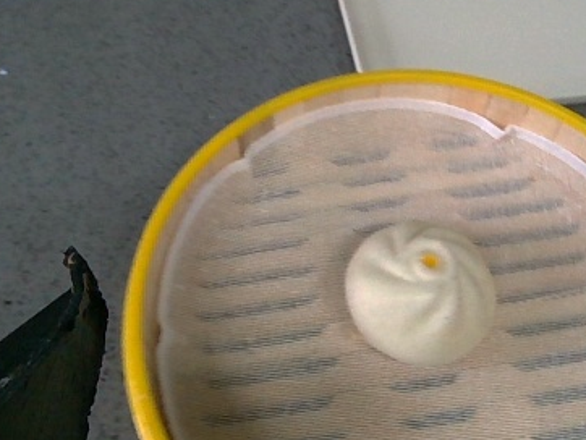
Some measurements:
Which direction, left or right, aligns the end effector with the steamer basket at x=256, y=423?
left
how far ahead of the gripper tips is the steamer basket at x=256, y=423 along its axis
8 cm
